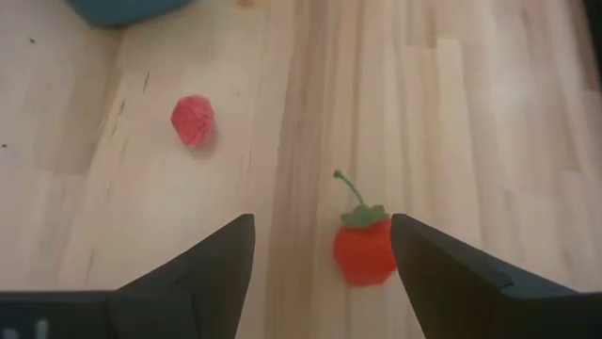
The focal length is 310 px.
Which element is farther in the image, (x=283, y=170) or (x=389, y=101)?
(x=389, y=101)

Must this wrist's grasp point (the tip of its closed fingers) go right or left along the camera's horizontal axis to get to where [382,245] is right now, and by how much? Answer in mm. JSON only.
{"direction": "right", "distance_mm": 35}

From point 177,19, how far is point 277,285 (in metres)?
0.19

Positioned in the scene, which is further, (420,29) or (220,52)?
(420,29)

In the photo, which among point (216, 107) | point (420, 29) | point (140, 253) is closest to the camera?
point (140, 253)

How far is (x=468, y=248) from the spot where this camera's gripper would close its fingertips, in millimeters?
46

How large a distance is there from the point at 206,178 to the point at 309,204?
6.7cm

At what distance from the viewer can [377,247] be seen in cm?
16.5

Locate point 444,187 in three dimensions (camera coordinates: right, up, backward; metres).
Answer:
(0.104, -0.011, -0.217)

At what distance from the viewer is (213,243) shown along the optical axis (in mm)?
80

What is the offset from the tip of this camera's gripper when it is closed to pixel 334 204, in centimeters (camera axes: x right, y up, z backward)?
(1.3, -0.3, -9.1)

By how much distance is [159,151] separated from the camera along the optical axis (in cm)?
18.9

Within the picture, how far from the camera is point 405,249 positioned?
3.71 inches

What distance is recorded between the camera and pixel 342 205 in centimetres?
20.1

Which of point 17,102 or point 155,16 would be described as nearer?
point 17,102

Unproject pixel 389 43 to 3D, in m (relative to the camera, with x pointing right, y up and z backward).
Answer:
(0.072, 0.102, -0.240)

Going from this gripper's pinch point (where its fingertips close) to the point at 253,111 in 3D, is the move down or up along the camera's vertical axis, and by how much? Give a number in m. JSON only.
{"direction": "up", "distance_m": 0.059}

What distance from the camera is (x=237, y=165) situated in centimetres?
19.5

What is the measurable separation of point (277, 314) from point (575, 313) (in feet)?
0.52

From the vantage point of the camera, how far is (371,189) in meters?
0.21

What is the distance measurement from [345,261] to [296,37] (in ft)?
0.54

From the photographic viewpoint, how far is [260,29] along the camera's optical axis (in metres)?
0.22

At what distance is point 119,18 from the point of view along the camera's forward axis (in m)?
0.19

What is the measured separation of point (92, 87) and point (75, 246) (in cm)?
9.8

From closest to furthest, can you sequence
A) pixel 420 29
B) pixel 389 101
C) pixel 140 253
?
pixel 140 253
pixel 389 101
pixel 420 29

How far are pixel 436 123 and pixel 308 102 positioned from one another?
0.324 ft

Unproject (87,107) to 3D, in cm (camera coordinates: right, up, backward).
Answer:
(-13.2, 4.0, -18.8)
